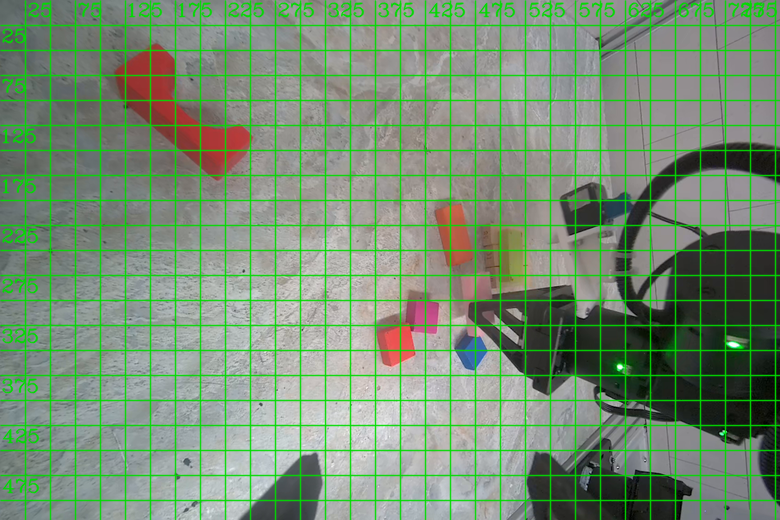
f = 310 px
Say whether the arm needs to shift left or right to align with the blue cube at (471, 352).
Right.
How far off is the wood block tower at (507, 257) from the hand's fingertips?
12.3 inches.
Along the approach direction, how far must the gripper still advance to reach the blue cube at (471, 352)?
8.6 inches.
